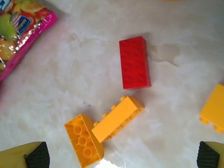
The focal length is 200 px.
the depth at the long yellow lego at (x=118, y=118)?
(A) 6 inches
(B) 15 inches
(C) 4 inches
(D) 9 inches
(D) 9 inches

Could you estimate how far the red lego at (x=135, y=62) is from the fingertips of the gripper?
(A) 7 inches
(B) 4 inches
(A) 7 inches

